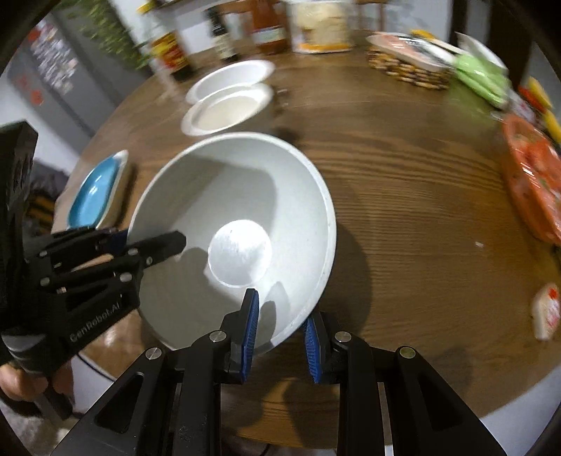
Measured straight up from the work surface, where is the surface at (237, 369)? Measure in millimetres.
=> 92
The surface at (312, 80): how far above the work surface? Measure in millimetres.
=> 0
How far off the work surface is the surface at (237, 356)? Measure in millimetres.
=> 89
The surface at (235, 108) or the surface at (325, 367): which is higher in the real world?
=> surface at (325, 367)
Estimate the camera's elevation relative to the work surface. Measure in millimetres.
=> 163
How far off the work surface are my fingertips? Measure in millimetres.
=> 32
